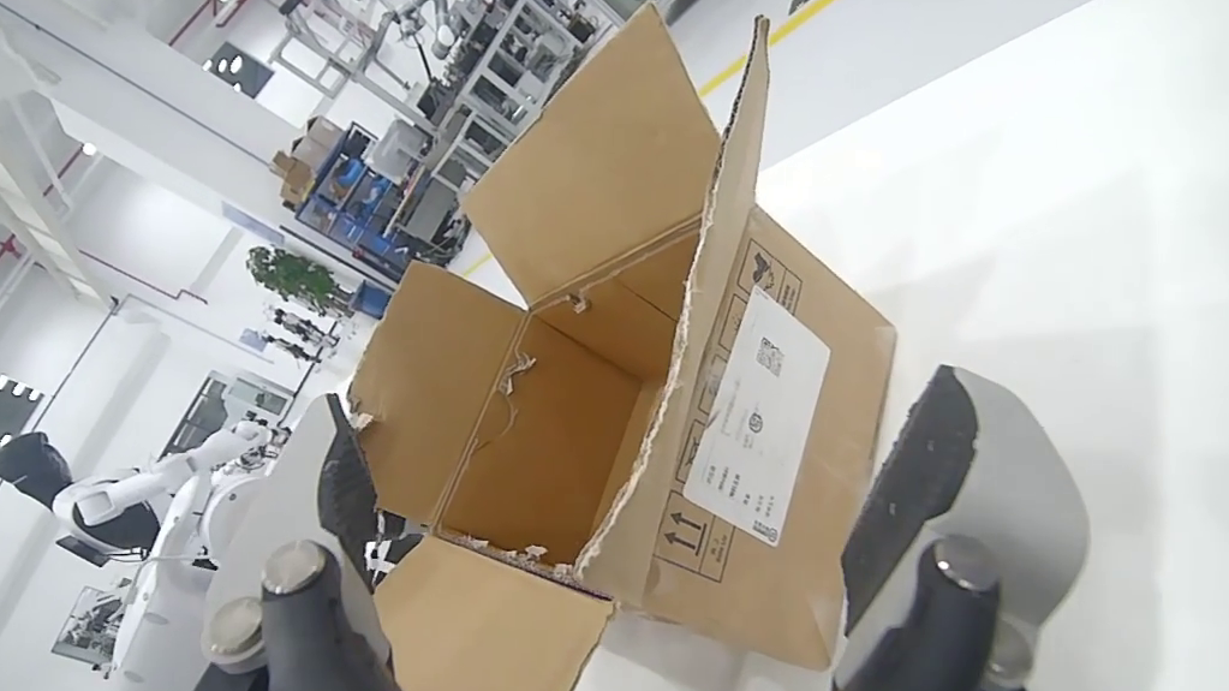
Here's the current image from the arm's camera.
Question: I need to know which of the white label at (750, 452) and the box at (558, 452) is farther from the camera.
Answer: box

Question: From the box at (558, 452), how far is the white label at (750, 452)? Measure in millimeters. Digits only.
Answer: 305

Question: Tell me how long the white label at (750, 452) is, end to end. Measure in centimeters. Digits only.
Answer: 12.3

